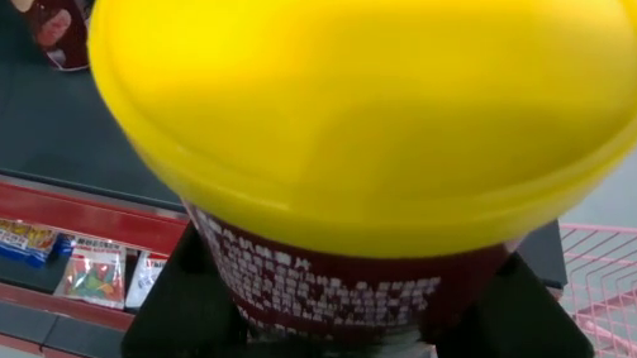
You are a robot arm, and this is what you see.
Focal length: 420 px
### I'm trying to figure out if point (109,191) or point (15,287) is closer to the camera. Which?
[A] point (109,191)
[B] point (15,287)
[A]

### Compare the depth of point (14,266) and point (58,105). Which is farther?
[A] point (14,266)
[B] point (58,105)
[A]

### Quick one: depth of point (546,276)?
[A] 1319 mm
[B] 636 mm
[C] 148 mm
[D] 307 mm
[D]

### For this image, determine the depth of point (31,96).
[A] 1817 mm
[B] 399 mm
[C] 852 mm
[B]

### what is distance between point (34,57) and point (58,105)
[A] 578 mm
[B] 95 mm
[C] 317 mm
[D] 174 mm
[B]

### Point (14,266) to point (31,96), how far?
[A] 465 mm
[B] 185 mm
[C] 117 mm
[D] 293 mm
[A]

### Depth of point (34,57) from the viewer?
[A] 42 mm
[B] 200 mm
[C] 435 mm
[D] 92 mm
[C]

